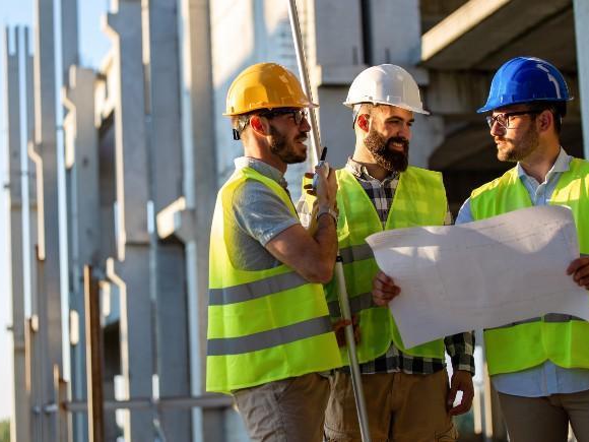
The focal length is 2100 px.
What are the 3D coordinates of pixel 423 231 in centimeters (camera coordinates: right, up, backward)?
(47, -4, -761)

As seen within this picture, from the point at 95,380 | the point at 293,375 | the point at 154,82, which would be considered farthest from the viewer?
the point at 154,82

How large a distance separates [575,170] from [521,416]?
0.95 meters

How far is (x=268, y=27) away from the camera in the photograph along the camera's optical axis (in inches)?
822

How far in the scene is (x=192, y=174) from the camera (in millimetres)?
25196

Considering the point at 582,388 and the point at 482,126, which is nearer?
the point at 582,388

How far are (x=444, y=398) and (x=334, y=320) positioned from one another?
0.57 m

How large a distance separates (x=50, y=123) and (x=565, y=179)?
107 feet

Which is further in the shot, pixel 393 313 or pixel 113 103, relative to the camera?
pixel 113 103

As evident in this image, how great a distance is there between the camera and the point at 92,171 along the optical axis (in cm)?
3983

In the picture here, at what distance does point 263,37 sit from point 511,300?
13.9 meters

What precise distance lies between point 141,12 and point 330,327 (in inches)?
906

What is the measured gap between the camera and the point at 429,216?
28.1 ft

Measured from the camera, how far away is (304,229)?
7.43 metres

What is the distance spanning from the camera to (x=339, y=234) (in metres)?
8.48

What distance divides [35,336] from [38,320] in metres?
2.75

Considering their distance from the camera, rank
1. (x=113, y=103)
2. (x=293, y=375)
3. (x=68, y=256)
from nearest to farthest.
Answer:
(x=293, y=375) → (x=113, y=103) → (x=68, y=256)

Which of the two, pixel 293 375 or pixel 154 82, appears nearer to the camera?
pixel 293 375

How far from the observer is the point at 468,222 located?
26.3 ft

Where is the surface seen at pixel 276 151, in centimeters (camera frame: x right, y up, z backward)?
(-7, 26, -784)

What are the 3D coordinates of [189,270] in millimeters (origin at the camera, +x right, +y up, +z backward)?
(-1316, -623, -26267)

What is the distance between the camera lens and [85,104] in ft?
128

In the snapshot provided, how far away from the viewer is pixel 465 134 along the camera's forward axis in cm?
2528
